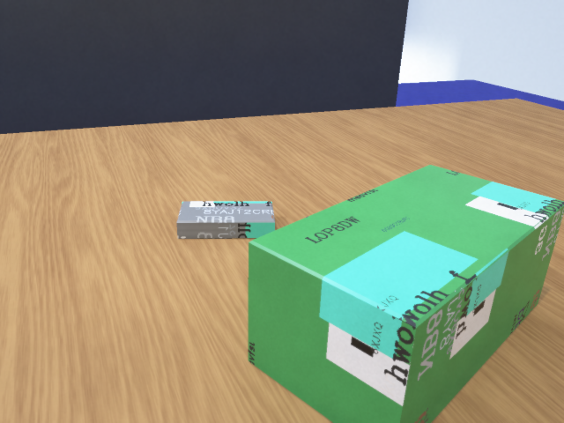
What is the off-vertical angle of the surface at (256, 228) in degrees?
0 degrees
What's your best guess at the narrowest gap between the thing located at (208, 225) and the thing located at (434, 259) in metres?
0.061 m
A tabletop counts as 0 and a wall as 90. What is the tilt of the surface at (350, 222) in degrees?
0 degrees
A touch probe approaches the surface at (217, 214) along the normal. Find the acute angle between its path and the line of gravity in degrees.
0 degrees
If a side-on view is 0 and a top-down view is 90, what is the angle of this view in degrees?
24 degrees
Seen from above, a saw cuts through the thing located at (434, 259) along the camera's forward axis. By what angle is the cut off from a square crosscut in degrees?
46 degrees
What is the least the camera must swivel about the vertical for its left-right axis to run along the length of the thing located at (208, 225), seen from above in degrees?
4 degrees
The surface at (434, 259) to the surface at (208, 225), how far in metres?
0.139 m
